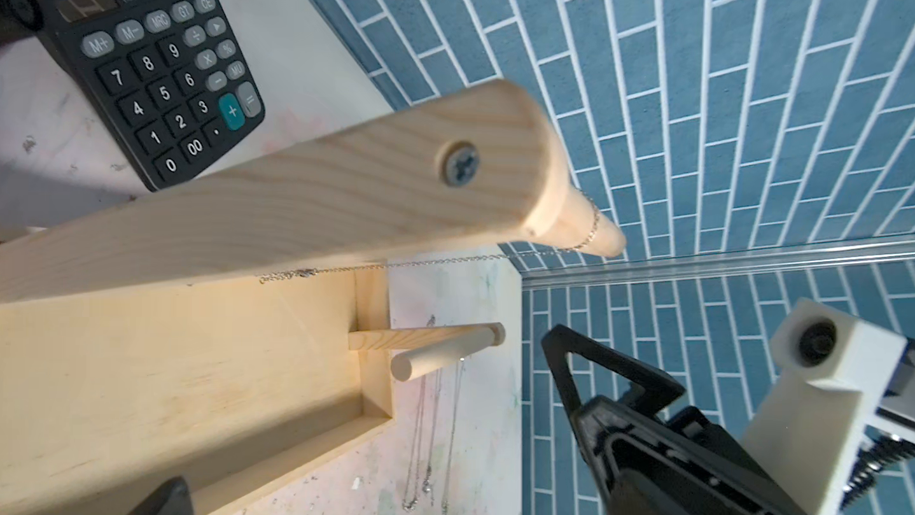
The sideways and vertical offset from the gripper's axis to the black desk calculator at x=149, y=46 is 5.8 in left and 2.7 in up.
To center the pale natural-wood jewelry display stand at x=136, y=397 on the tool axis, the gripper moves 5.9 in left and 3.8 in down.
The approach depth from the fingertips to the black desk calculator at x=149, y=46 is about 8.3 in.
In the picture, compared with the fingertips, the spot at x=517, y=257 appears higher.
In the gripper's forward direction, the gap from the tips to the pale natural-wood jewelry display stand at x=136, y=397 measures 4.6 in.
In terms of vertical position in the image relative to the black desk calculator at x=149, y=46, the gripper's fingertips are further down.
